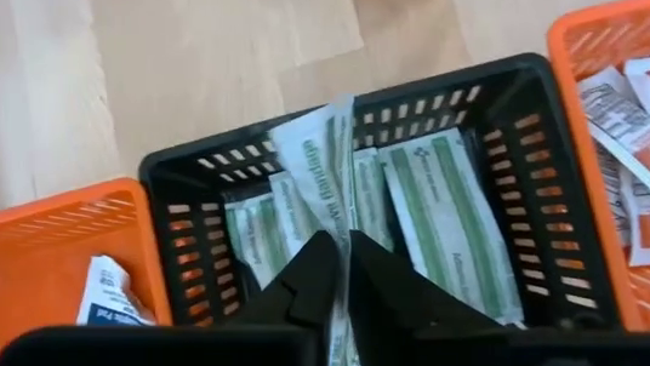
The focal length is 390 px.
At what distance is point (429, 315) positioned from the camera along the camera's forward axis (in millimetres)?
62

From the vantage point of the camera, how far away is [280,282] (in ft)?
0.237

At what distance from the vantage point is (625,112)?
16.8cm

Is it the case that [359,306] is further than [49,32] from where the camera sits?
No

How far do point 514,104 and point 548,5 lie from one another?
0.249 feet

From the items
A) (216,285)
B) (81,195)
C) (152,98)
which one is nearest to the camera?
(81,195)

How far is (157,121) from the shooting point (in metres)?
0.200

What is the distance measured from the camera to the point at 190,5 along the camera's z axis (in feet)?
0.667

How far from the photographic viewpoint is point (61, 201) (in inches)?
5.55

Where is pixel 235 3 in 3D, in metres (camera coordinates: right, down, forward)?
(-0.047, -0.094, 0.202)

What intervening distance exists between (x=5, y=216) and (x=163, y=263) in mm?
66

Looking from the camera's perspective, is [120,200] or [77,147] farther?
[77,147]

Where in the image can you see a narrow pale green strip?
(319, 156)

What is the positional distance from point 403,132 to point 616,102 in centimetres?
9.0

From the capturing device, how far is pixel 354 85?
195mm

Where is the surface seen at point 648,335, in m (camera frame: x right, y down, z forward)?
(0.029, 0.013, 0.036)

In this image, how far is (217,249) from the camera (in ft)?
0.576

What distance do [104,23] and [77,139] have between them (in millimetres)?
65
